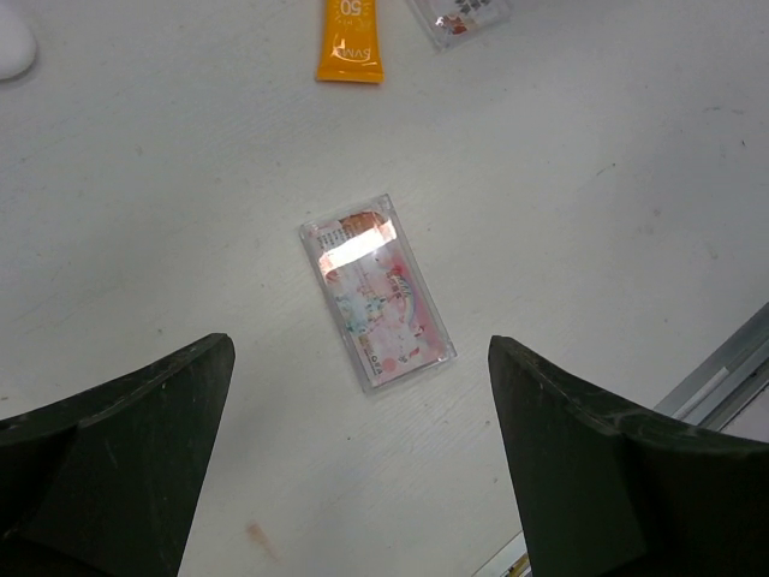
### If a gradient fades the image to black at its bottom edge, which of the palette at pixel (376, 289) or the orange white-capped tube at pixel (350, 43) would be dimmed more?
The palette

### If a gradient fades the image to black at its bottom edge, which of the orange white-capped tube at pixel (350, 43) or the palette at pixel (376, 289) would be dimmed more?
The palette

